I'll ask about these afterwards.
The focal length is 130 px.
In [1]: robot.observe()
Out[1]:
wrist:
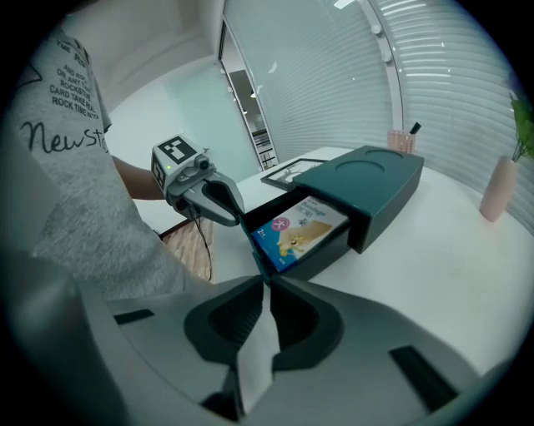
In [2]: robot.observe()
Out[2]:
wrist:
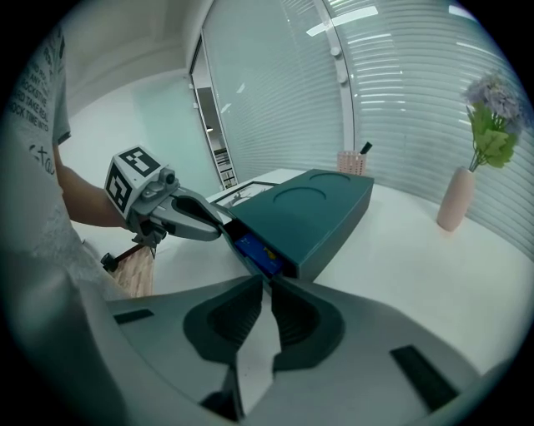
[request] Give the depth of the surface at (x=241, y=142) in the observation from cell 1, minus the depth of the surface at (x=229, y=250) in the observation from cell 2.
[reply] 168.0 cm
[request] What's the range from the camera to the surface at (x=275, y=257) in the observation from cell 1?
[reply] 13.7 cm
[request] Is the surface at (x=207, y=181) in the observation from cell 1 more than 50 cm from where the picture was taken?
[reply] no
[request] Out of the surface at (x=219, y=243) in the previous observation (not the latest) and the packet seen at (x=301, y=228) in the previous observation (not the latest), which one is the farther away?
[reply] the surface at (x=219, y=243) in the previous observation (not the latest)
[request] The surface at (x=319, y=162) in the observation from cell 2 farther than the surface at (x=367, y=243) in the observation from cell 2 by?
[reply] 31.5 cm
